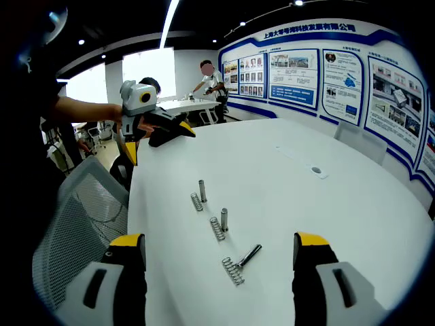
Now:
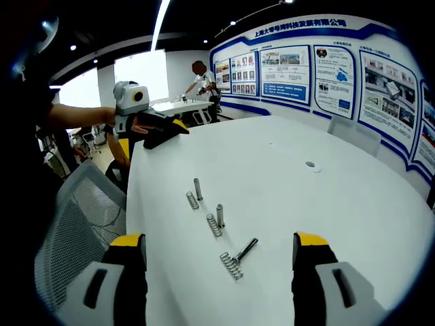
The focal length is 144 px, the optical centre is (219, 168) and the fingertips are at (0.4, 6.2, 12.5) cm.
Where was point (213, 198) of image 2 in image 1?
[216, 200]
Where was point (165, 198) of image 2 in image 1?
[169, 198]
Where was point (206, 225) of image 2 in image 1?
[210, 228]
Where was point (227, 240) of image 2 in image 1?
[230, 245]
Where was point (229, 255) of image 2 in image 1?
[231, 260]
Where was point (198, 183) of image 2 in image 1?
[203, 185]
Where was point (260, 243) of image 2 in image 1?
[263, 249]
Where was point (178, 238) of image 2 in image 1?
[180, 239]
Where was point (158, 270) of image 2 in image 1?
[158, 271]
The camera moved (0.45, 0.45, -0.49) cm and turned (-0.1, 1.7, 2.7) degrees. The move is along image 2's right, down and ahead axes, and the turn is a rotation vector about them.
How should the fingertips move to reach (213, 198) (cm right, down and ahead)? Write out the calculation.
Match in image 1: (216, 200)
Lens distortion: small
Without the rotation = (216, 200) rotated by (0.1, -1.7, -2.7) degrees = (213, 200)
Shift in y = 200 - 198 = 2 px, too small to triangulate
Estimated depth ~ 34.3 cm
Right of the camera ~ -1.7 cm
Down from the camera ~ 7.4 cm
Offset = (right, down, depth) - fingertips = (-1.7, 7.4, 34.3) - (0.4, 6.2, 12.5) = (-2.1, 1.2, 21.8) cm
Between the fingers? no
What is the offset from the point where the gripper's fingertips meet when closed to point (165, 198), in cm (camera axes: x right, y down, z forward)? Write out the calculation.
Match in image 1: (169, 198)
Lens distortion: small
Without the rotation = (169, 198) rotated by (0.1, -1.7, -2.7) degrees = (166, 201)
Shift in y = 201 - 198 = 3 px, too small to triangulate
Estimated depth ~ 34.7 cm
Right of the camera ~ -14.1 cm
Down from the camera ~ 7.9 cm
Offset = (right, down, depth) - fingertips = (-14.1, 7.9, 34.7) - (0.4, 6.2, 12.5) = (-14.5, 1.7, 22.2) cm
Between the fingers? no
